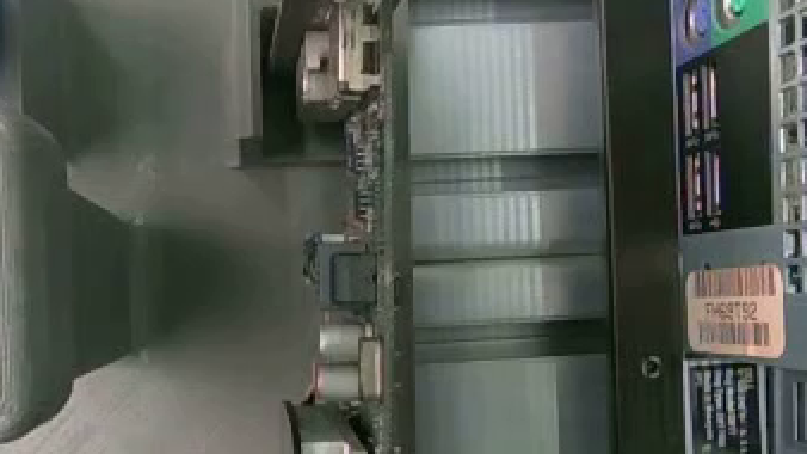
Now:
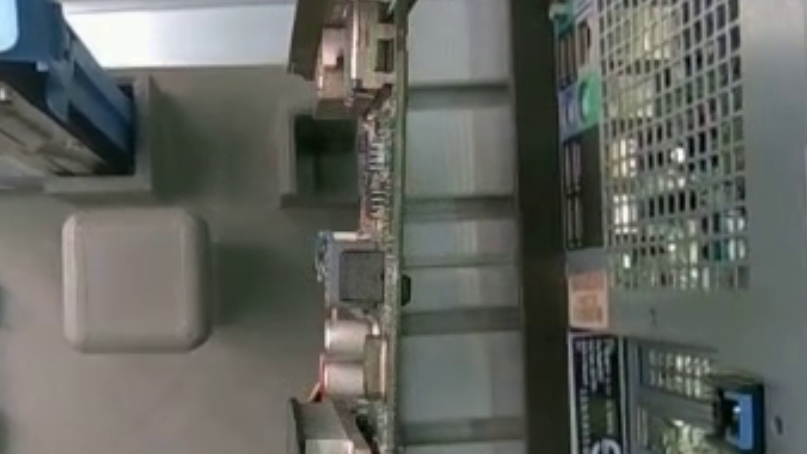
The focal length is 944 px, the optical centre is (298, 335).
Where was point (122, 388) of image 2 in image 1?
[1, 445]
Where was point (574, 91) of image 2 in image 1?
out of view
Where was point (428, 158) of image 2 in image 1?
[461, 98]
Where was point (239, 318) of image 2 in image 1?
[183, 333]
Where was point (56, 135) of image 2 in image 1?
out of view
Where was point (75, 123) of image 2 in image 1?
out of view
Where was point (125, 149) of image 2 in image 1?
out of view
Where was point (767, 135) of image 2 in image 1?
out of view
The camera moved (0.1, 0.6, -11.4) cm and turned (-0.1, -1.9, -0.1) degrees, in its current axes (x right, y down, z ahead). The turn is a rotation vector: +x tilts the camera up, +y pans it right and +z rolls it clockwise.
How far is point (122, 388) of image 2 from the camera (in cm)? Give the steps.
Match in image 1: (1, 445)
Lens distortion: small
Corrected for the turn = (1, 445) rotated by (0.1, 1.9, 0.1) degrees = (35, 442)
Disparity in x = 35 − 122 = -87 px
Pixels from centre = 35 − 298 = -263 px
Depth = (focal length × move right − pixels from centre × move ahead) ÷ disparity = (944 × 0.1 − (-263) × (-11.4)) ÷ (-87) = (94.4 − 2998.2) ÷ (-87) = -2903.8 ÷ (-87) = 33.4 cm
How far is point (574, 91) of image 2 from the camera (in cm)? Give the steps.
Match in image 1: out of view, so can't triangulate
Depth by eye ≈ 30.2 cm
